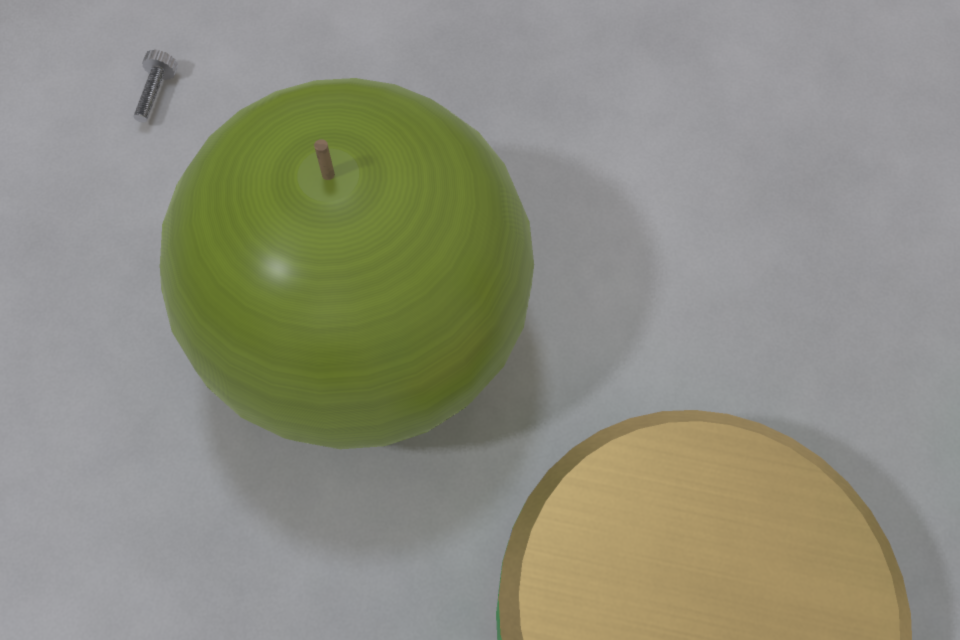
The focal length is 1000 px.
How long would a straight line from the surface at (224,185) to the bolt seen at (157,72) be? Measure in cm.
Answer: About 11.2 cm.
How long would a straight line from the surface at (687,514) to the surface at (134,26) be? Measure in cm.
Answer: About 22.0 cm.
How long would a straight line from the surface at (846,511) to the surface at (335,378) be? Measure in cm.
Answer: About 11.0 cm.
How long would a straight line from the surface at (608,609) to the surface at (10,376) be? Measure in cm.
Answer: About 16.4 cm.
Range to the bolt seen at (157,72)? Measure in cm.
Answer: About 29.2 cm.
